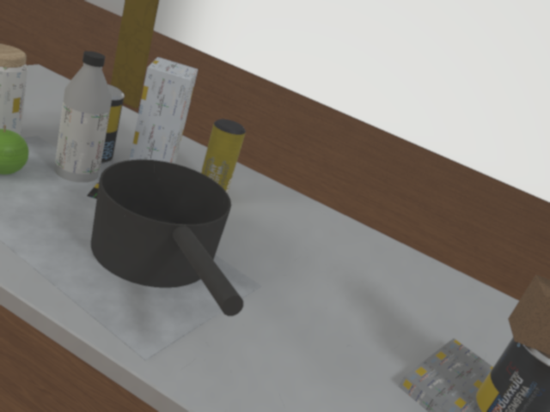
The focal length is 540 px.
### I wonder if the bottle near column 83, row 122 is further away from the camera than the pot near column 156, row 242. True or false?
True

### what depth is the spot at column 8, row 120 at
845 millimetres

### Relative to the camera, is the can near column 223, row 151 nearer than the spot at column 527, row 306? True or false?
False

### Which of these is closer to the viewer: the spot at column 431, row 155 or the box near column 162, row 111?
The box near column 162, row 111

